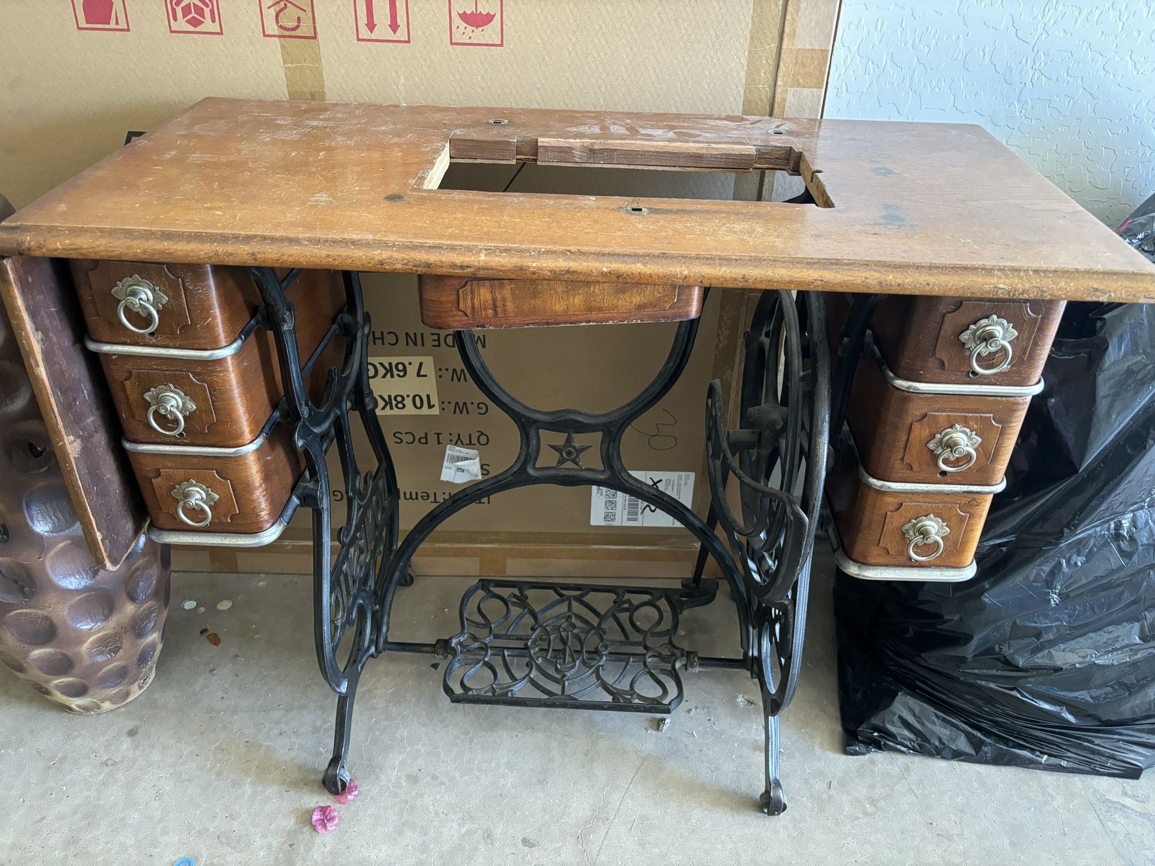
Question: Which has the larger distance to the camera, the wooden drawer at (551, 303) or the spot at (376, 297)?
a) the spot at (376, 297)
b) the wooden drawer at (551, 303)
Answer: a) the spot at (376, 297)

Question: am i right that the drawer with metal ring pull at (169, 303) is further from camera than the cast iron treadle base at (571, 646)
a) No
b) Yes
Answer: a) No

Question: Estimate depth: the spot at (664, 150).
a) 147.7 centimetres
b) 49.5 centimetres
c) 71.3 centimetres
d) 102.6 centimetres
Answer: d) 102.6 centimetres

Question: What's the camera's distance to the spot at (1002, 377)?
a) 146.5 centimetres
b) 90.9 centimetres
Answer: b) 90.9 centimetres

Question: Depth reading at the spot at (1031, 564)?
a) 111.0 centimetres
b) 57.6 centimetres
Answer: a) 111.0 centimetres

